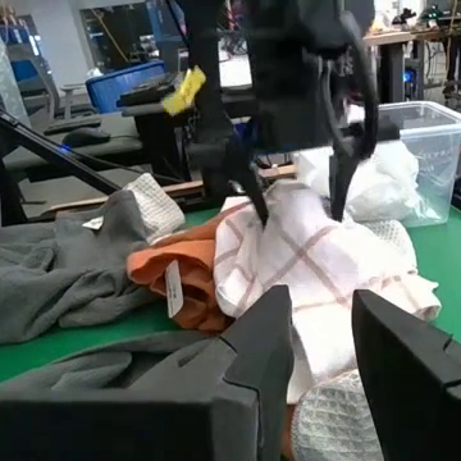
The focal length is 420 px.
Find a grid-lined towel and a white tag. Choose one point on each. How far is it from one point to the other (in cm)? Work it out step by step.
Grid-lined towel: at (274, 258), depth ≈ 34.9 cm
White tag: at (172, 270), depth ≈ 41.9 cm
Gap in the image plane ≈ 10.6 cm
Depth gap = 41.9 - 34.9 = 7.0 cm
Distance = √(gap in the image plane² + depth gap²) = √(10.6² + 7.0²) = 12.7 cm
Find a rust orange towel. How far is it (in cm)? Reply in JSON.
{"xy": [187, 247], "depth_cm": 43.4}
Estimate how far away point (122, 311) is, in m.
0.485
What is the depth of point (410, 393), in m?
0.069
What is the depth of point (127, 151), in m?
1.058
